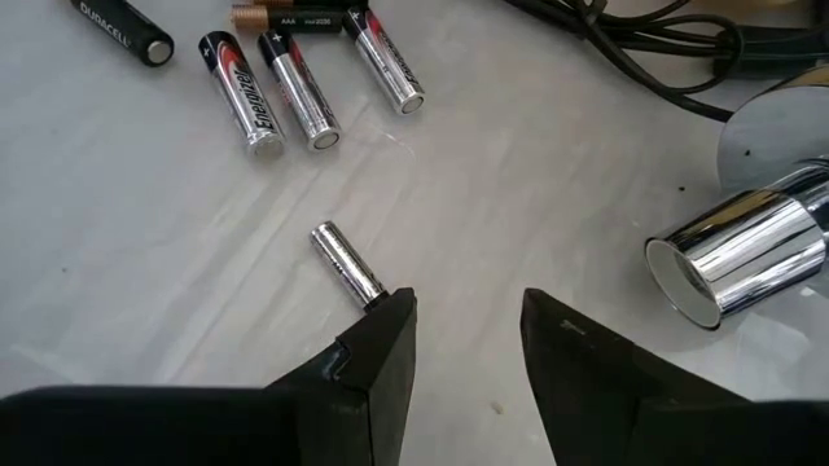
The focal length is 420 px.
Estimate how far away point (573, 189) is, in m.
0.184
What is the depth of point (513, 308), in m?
0.157
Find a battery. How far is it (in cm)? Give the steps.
Position in the image: (223, 56)
Edges: (212, 33), (271, 154)
Size in the image = √((271 - 212)² + (154 - 33)²) = 135 px
Real size ≈ 4.9 cm
Distance from the camera = focal length · real size / size in the image = 420 · 4.9 / 135 = 15.2 cm
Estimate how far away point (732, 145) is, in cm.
17.8
